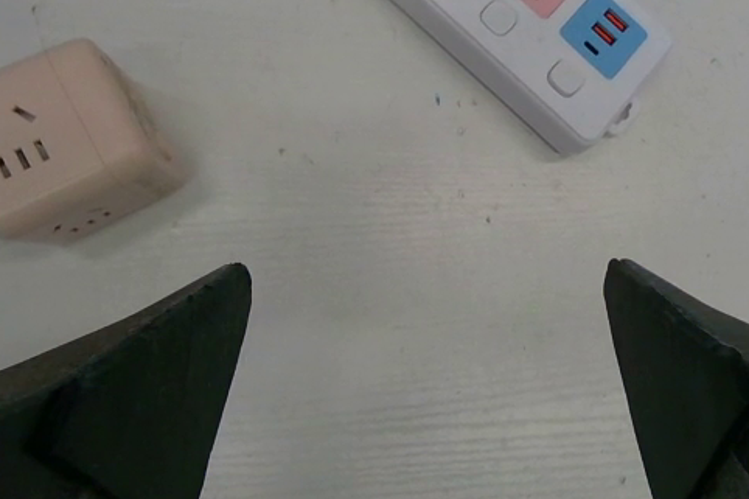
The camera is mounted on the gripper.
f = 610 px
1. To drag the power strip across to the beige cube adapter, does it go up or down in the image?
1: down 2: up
1
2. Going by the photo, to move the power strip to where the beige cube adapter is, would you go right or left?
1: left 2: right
1
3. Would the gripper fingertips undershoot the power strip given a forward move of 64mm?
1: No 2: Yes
2
